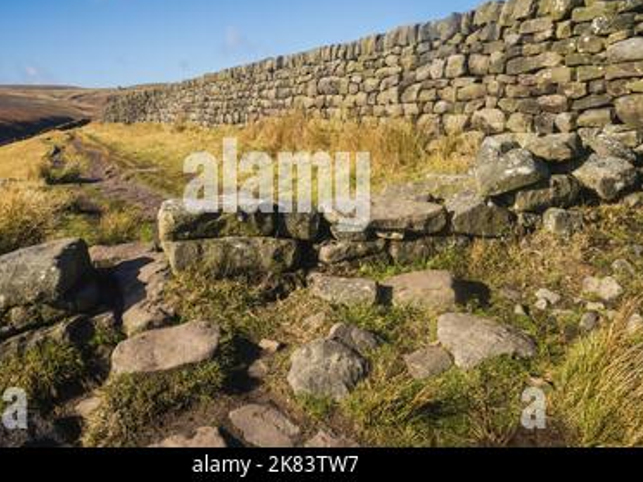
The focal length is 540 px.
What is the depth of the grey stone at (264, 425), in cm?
264.3
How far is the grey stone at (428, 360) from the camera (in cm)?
303.5
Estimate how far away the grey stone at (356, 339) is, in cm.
323.6
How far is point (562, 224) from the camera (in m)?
4.15
